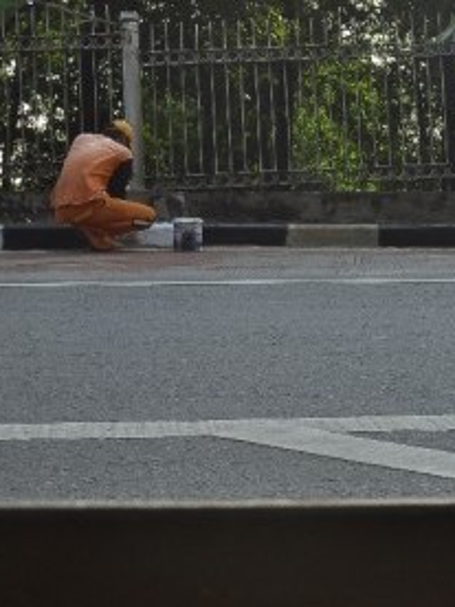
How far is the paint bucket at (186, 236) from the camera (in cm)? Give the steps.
Edges: (188, 217), (188, 251)
True span: about 22.3 cm
Span in the image = 251 - 217 = 34 px
Focal length: about 2090 px
Depth = focal length * true span / span in the image = 2090 * 22.3 / 34 = 1370.8 cm
